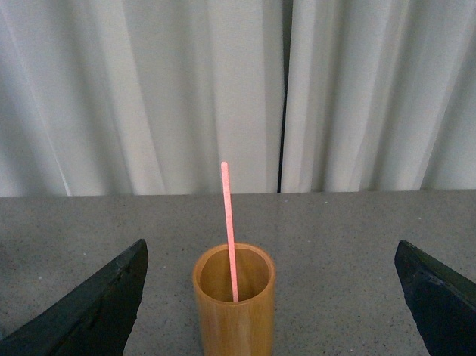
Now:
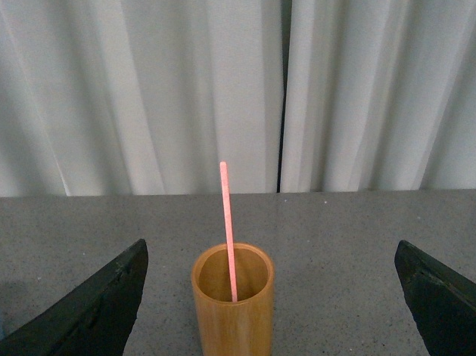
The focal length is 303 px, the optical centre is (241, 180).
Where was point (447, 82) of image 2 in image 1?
[448, 82]
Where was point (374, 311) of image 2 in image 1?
[375, 312]
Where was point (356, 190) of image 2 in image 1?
[356, 190]
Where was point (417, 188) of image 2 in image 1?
[417, 189]
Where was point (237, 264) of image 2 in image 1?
[238, 264]
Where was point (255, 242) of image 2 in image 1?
[256, 242]
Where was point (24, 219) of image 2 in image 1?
[25, 219]
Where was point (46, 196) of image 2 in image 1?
[47, 196]
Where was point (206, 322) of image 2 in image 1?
[207, 322]
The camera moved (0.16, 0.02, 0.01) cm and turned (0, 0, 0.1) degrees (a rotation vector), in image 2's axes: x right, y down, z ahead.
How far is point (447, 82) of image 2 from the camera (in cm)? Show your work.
Same point in image 1: (448, 82)
Lens distortion: small
Corrected for the turn = (448, 82) rotated by (0, 0, -0.1) degrees = (448, 82)
Shift in x = 448 − 447 = 1 px, too small to triangulate
Estimated depth ≈ 53.3 cm
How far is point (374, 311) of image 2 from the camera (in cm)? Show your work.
Same point in image 1: (375, 312)
Lens distortion: small
Corrected for the turn = (375, 312) rotated by (0, 0, -0.1) degrees = (375, 312)
Shift in x = 375 − 374 = 1 px, too small to triangulate
Estimated depth ≈ 39.4 cm
